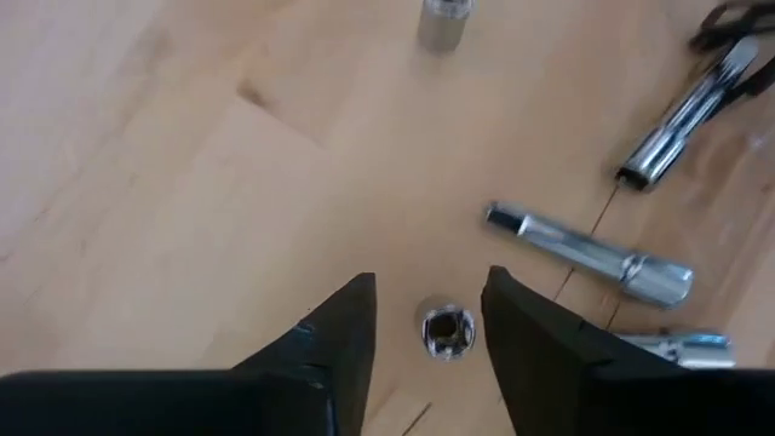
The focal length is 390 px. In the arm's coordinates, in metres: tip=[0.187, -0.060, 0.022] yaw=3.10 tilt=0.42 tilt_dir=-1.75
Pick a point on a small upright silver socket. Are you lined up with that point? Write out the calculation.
Small upright silver socket: pixel (447, 332)
Where the gripper would land: (414, 281)
Error right in the image ≈ 0.008 m
Error up in the image ≈ -0.014 m
Image right, in the arm's axes = (cos(yaw), sin(yaw)) = (cos(3.10), sin(3.10)) = (-0.999, 0.042)
Image up, in the arm's axes = (-sin(yaw), cos(yaw)) = (-0.042, -0.999)
Move = error right · image right + error up · image up = 0.008 · (-0.999, 0.042) + (-0.014) · (-0.042, -0.999) = (-0.007, 0.014) m
Target = tip + move = (0.187, -0.060) + (-0.007, 0.014) = (0.180, -0.046) m
Distance to move = √((-0.007)² + 0.014²) = 0.016 m
Lined up (within 0.02 m)? 0.016 < 0.02, so yes
